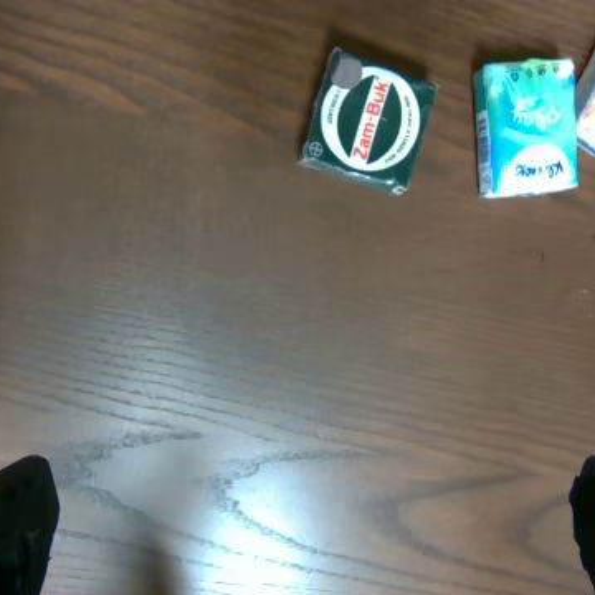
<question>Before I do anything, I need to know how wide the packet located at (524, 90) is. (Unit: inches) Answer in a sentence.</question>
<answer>The width of the packet located at (524, 90) is 2.1 in.</answer>
